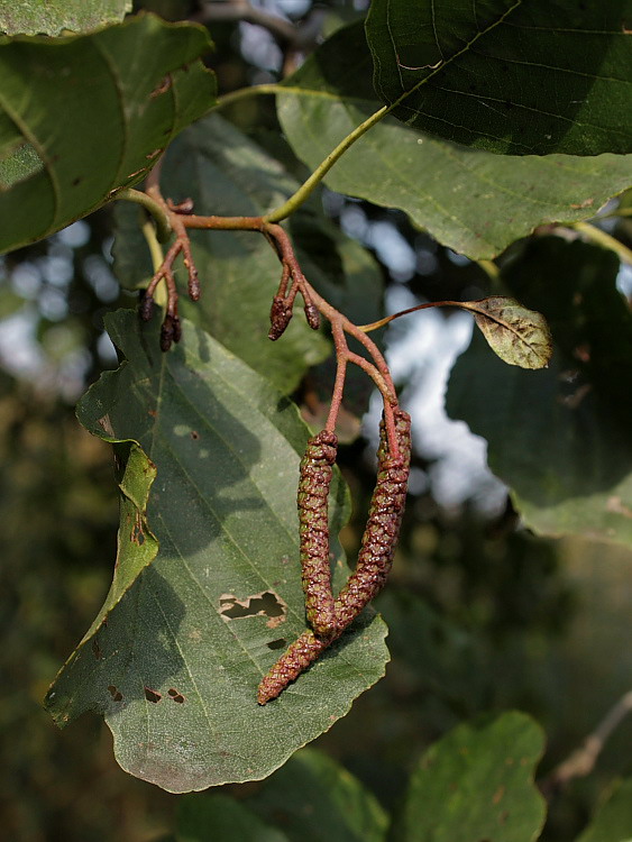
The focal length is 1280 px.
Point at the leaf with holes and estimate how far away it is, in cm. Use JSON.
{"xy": [209, 574], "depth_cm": 16.3}
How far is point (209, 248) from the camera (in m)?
0.209
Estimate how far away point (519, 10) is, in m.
0.149
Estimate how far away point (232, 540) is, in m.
0.166
